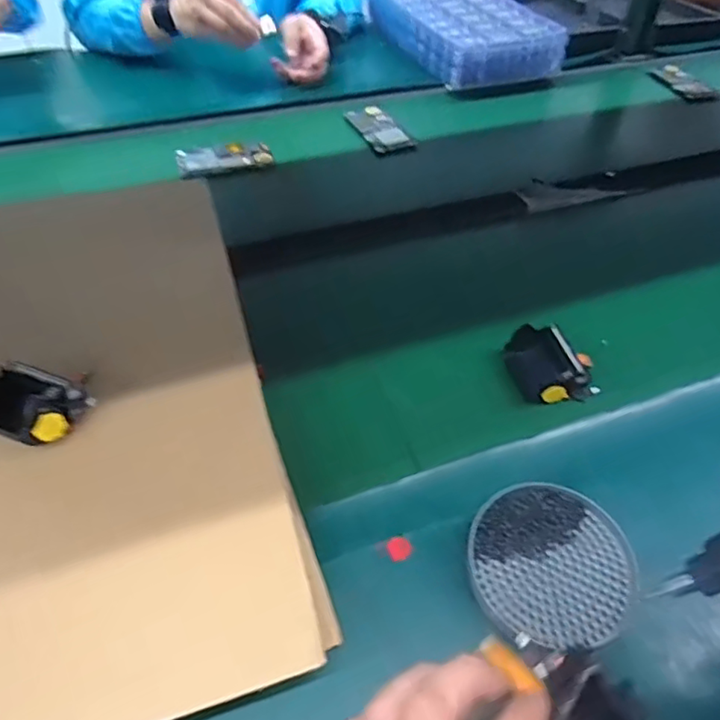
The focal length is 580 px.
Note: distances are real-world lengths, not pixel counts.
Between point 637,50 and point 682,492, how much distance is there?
92.0 cm

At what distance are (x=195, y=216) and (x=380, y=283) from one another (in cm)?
27.6

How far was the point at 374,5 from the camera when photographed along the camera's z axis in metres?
1.128

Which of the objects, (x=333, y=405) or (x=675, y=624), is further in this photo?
(x=333, y=405)

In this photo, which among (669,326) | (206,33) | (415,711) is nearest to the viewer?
(415,711)

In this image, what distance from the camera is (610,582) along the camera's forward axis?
40.3 centimetres

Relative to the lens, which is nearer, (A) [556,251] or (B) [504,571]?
(B) [504,571]

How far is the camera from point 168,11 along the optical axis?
35.22 inches

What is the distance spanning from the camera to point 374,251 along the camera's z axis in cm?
83.5

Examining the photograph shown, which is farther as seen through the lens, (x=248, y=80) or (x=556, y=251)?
(x=248, y=80)

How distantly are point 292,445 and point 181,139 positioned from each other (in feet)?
1.829

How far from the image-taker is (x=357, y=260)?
32.98 inches

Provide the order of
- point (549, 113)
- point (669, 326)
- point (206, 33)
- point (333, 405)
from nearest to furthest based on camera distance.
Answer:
point (333, 405) → point (669, 326) → point (206, 33) → point (549, 113)

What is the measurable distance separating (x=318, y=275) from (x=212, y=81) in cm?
55.2

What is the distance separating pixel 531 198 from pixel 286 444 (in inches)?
17.73

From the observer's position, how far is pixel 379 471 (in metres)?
0.475

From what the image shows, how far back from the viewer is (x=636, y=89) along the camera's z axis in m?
1.025

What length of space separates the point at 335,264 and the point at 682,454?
1.710 ft

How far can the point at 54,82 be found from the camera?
3.423 feet

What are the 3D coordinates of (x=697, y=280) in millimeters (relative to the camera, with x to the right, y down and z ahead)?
(443, -104, 742)

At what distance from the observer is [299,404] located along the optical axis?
0.510m

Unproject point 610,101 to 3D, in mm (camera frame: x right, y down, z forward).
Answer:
(463, -477, 1044)

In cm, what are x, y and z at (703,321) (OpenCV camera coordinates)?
(45.9, -5.2, 75.7)
